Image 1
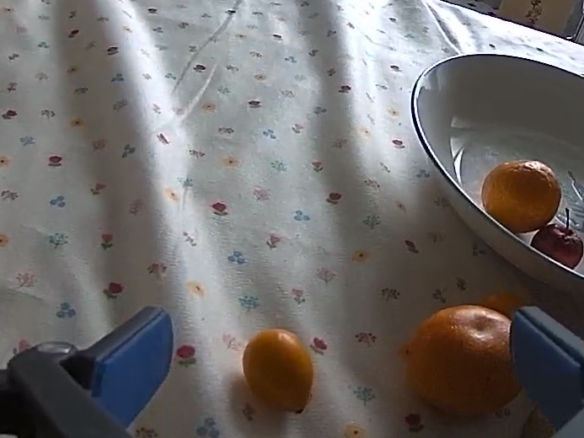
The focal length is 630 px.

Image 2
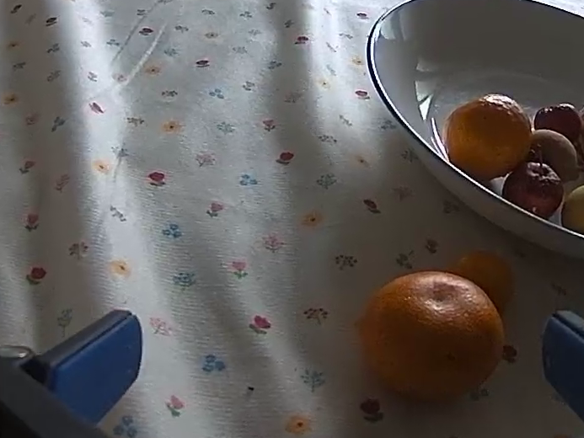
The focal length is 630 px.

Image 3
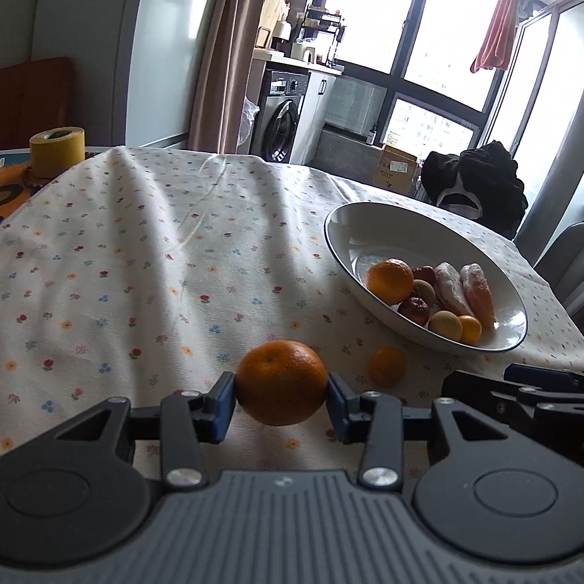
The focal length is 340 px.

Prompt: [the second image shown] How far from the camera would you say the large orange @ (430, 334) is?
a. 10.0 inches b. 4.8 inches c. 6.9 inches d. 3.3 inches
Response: c. 6.9 inches

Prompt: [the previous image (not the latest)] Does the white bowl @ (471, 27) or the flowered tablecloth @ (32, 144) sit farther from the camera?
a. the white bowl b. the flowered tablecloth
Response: a. the white bowl

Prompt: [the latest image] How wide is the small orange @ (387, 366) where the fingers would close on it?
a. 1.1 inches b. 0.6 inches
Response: a. 1.1 inches

